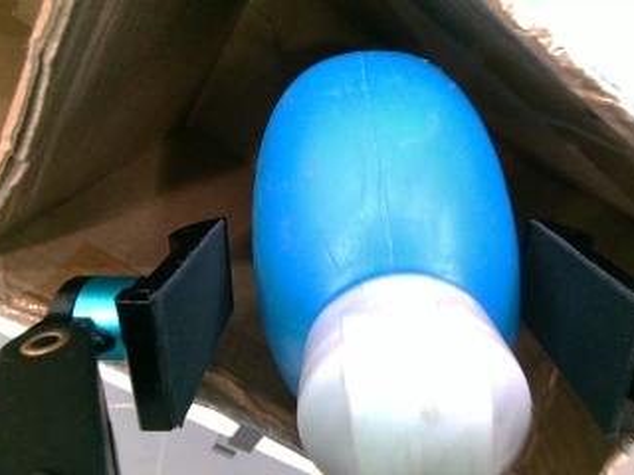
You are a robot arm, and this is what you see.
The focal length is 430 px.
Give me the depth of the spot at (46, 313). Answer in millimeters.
approximately 71mm
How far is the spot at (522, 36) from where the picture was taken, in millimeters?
approximately 70mm
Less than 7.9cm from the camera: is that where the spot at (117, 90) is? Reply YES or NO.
NO
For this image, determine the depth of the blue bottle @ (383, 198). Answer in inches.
approximately 3.0in
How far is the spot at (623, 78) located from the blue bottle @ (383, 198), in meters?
approximately 0.219m
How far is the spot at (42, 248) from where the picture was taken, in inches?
approximately 3.8in
